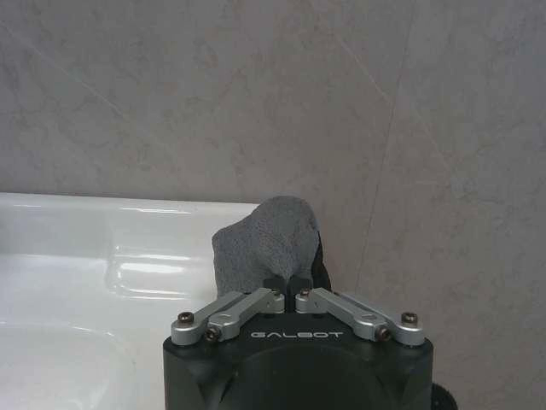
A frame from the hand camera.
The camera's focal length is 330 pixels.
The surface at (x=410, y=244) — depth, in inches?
Roughly 16.4 inches.
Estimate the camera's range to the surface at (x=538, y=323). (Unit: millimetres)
About 479 millimetres from the camera.
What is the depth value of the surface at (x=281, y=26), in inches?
11.8 inches or so.
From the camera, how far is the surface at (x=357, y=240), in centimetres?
41.3 centimetres.
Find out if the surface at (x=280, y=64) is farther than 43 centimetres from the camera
no
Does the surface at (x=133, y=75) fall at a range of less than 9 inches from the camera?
no
